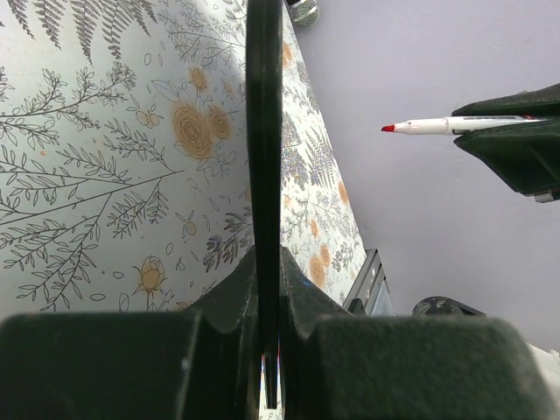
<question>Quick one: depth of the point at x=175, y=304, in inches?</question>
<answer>7.9 inches</answer>
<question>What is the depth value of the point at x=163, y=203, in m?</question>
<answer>0.212 metres</answer>
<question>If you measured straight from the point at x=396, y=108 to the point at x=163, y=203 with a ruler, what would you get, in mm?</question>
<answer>496 millimetres</answer>
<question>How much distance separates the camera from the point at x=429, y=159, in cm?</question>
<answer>58.2 centimetres</answer>
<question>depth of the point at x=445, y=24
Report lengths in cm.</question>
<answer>52.9 centimetres</answer>
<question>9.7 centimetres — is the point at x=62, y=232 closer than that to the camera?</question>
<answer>no</answer>
